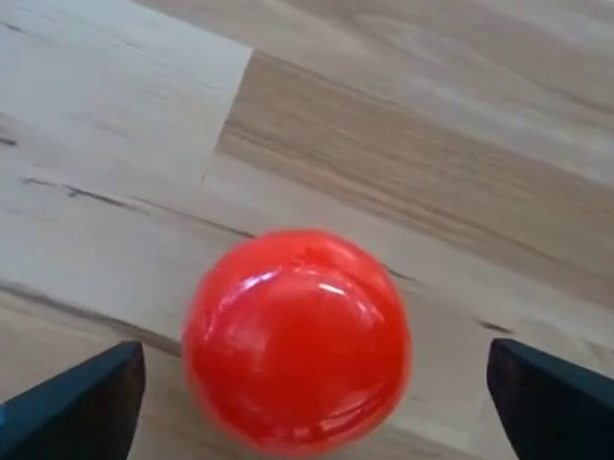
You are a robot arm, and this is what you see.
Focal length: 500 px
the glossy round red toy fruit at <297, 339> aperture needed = 5.6 centimeters
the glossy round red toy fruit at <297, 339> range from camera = 11.3 centimeters
